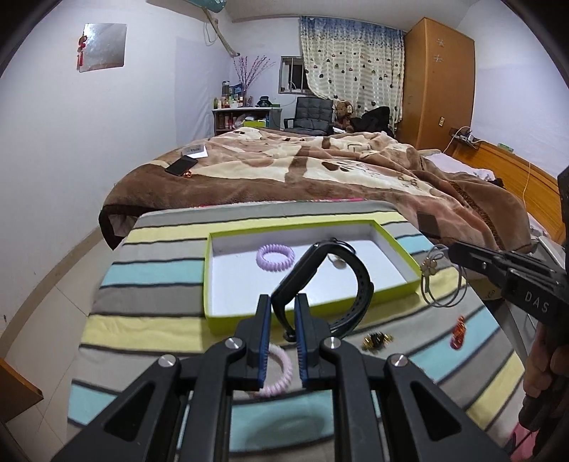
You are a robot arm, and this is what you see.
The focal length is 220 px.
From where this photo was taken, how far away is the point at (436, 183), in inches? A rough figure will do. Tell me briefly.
Seen from the camera, the point at (436, 183) lies at a depth of 34 in.
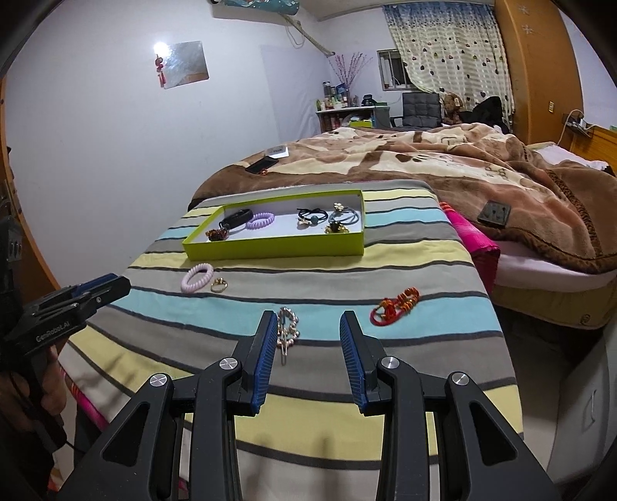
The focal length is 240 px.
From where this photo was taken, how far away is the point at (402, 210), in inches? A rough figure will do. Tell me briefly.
Seen from the camera, the point at (402, 210) lies at a depth of 14 in.
